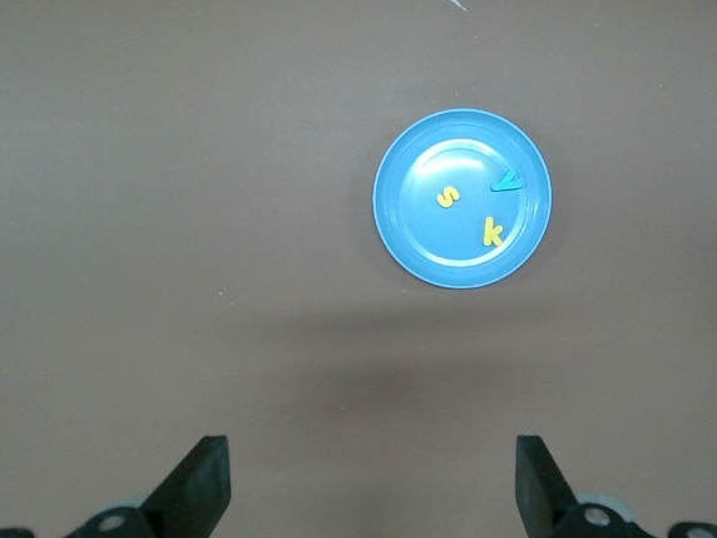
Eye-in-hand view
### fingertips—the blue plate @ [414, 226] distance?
Approximately 0.405 meters.

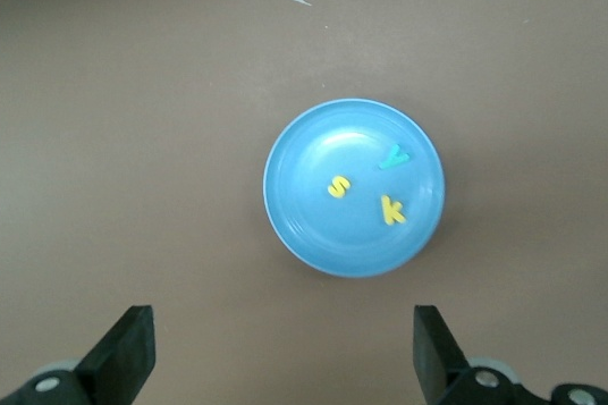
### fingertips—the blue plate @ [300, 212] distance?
Approximately 0.339 meters.

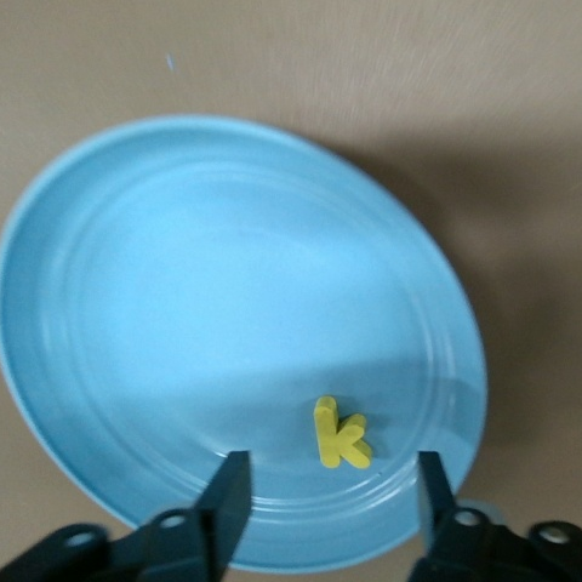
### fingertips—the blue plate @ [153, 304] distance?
Approximately 0.100 meters.

